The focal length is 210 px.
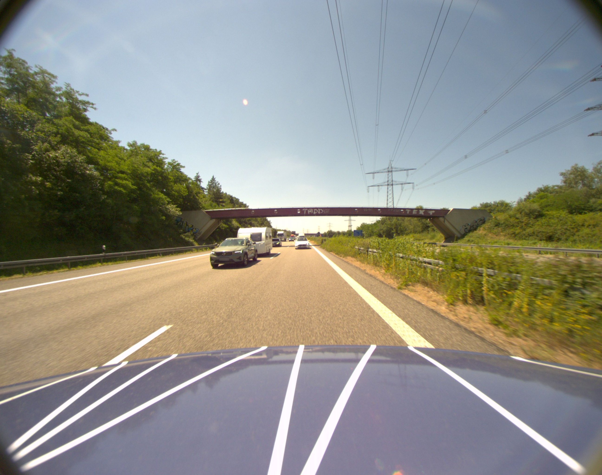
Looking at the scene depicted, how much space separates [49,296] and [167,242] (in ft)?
80.1

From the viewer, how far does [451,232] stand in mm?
38663

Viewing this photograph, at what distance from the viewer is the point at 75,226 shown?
1713 cm

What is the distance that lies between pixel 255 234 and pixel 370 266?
9920 mm

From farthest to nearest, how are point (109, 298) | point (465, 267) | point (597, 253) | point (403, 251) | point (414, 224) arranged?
point (414, 224) > point (597, 253) > point (403, 251) > point (109, 298) > point (465, 267)

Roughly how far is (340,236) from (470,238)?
24.5 m

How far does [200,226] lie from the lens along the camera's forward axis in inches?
1441

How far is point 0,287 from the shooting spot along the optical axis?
332 inches

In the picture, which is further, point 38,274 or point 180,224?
point 180,224

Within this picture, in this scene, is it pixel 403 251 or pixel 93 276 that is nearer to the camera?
pixel 403 251

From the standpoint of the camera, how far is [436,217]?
128ft

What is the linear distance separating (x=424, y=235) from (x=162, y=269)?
6002cm

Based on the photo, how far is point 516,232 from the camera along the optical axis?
30.8m

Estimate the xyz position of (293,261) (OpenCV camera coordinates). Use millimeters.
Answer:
(-607, 1453, 14370)

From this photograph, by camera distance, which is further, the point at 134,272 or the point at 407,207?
the point at 407,207

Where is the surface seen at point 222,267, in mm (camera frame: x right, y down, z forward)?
(-4635, 1619, 12344)

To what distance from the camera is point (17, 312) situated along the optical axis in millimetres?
5328

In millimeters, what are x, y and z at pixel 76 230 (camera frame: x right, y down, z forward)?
(-18601, -737, 17389)

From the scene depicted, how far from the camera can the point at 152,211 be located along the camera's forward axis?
26028mm

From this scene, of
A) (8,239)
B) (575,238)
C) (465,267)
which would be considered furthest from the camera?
(575,238)

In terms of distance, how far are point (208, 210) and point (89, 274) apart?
36.5 meters

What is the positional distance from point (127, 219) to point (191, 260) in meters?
11.0

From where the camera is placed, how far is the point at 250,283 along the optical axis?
25.6ft
